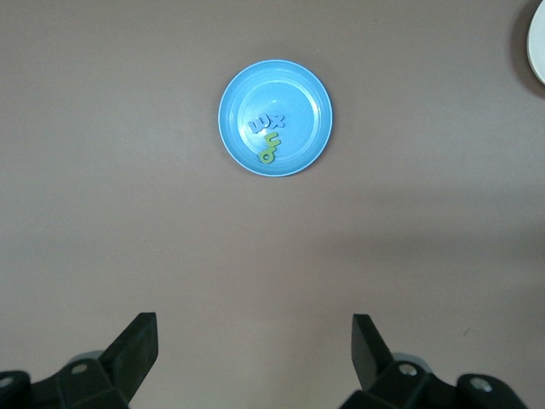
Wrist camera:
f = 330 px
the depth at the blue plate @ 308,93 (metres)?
0.575 metres

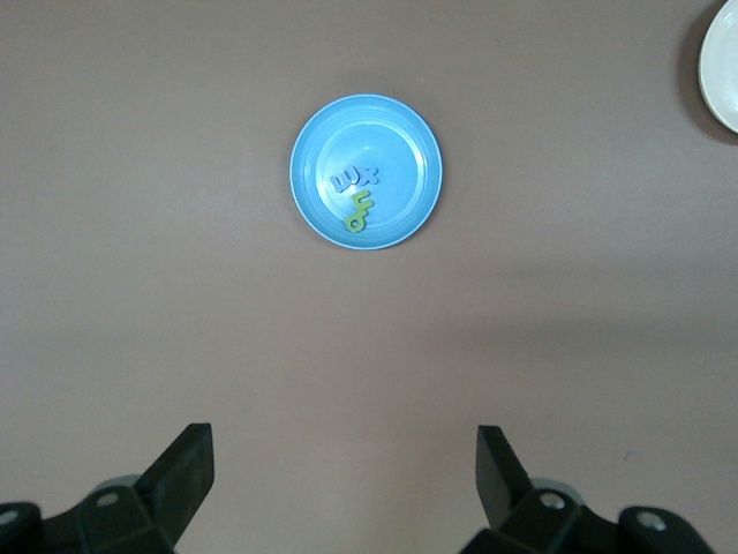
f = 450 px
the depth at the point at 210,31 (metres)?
0.589 metres

